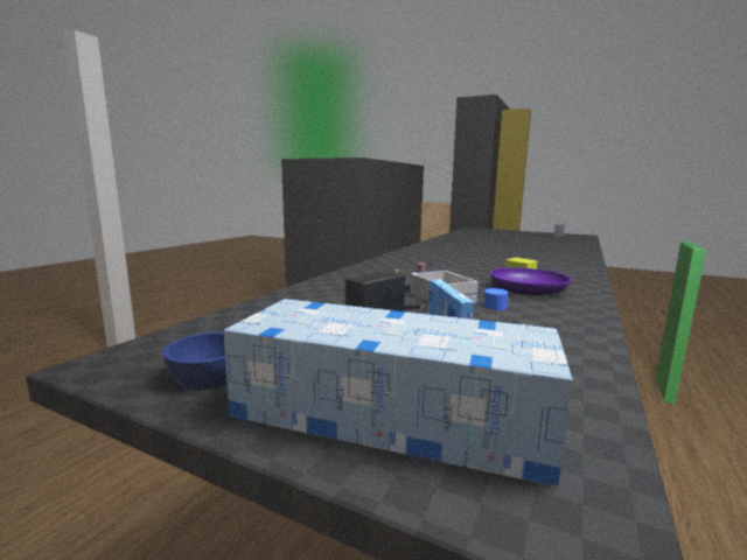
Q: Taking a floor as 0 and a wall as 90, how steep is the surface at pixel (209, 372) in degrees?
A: 77
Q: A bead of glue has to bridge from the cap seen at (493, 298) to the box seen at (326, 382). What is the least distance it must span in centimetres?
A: 28.4
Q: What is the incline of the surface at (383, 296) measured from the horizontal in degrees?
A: 90
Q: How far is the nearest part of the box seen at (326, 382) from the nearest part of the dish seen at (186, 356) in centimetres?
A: 2.6
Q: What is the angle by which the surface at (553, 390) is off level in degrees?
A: 90
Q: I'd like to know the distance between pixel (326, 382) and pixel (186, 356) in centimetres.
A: 18.9
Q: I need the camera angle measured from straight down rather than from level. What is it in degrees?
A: 77
